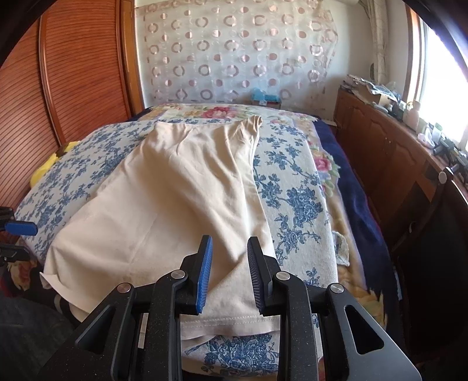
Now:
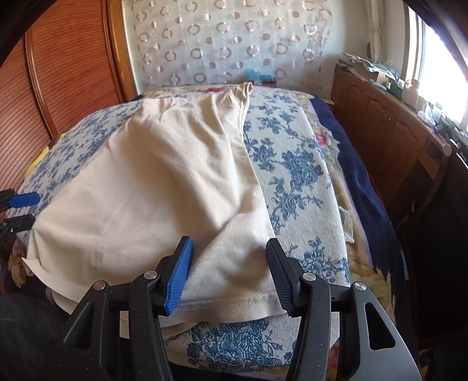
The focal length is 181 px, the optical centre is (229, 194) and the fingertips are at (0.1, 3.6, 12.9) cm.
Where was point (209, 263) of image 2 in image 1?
[228, 288]
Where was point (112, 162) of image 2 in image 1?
[131, 189]
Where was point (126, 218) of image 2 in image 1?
[151, 248]
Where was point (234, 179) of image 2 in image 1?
[246, 217]
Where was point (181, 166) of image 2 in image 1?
[201, 204]
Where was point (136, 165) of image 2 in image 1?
[155, 195]
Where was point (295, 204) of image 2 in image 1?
[297, 239]
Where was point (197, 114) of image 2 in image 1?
[211, 148]
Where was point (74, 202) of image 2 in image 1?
[96, 226]
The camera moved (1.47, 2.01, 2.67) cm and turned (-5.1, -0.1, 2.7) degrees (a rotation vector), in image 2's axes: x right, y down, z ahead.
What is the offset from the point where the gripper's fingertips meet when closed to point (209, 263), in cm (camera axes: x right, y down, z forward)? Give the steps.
Same point in image 1: (228, 288)
Lens distortion: too large to triangulate
Depth by eye: about 10.4 cm
Right of the camera: about -1.2 cm
Down from the camera: about 4.2 cm
Offset = (right, down, depth) - fingertips = (-1.2, 4.2, 10.4) - (0.1, 3.6, 12.9) = (-1.3, 0.6, -2.5) cm
Between the fingers? maybe
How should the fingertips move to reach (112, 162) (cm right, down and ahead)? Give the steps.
Same point in image 1: (131, 189)
Lens distortion: too large to triangulate
Depth by eye: about 19.7 cm
Right of the camera: about -15.1 cm
Down from the camera: about -4.1 cm
Offset = (right, down, depth) - fingertips = (-15.1, -4.1, 19.7) - (0.1, 3.6, 12.9) = (-15.2, -7.7, 6.8) cm
Between the fingers? no
